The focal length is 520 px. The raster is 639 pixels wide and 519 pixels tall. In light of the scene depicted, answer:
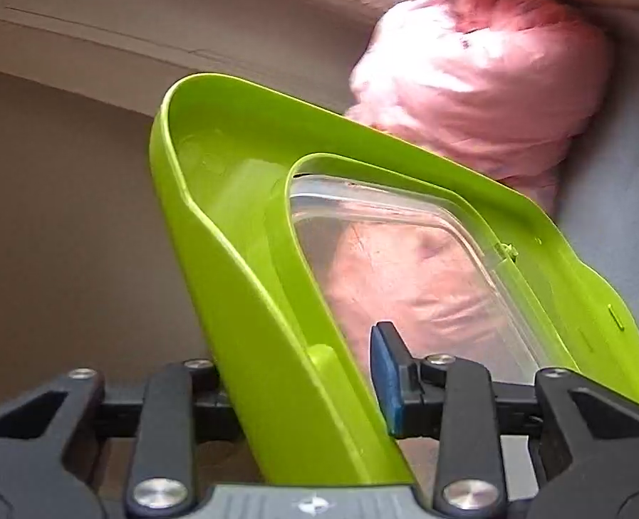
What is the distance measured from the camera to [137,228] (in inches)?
96.80

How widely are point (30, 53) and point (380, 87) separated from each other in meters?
1.564

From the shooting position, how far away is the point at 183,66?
1730 mm

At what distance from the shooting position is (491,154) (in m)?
0.870

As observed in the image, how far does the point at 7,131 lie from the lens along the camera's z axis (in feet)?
7.696

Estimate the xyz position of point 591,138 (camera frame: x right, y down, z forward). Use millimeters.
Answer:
(489, -209, 848)

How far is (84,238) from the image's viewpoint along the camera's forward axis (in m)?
2.549

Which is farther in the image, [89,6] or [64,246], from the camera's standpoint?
[64,246]

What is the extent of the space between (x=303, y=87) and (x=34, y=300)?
2144 mm

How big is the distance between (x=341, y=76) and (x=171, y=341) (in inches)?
67.47

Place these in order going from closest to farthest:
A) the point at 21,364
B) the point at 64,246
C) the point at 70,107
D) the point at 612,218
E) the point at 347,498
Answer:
the point at 347,498
the point at 612,218
the point at 70,107
the point at 64,246
the point at 21,364

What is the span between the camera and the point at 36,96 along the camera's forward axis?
87.47 inches

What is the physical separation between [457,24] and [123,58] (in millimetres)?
1337

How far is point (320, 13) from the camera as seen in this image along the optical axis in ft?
5.134

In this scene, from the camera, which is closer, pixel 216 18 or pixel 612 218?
pixel 612 218

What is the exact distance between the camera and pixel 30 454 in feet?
0.211

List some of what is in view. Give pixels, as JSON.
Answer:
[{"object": "lime green lid", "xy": [243, 276]}, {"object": "clear window", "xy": [414, 276]}]

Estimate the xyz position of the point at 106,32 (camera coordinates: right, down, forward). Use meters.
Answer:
(-0.779, -0.814, 1.697)
